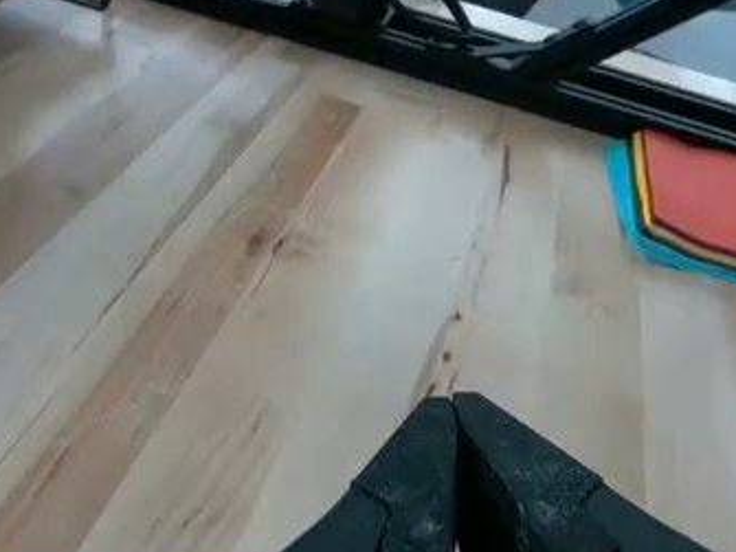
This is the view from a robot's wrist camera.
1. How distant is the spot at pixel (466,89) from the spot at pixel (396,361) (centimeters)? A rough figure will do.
roughly 27 centimeters
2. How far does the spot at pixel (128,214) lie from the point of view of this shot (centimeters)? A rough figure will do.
Close to 34 centimeters.
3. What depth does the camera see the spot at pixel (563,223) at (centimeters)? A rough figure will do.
Looks like 40 centimeters.
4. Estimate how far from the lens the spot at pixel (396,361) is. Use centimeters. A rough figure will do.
It's 30 centimeters away.
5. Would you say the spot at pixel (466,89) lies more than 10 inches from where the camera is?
yes
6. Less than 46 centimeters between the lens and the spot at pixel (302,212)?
yes
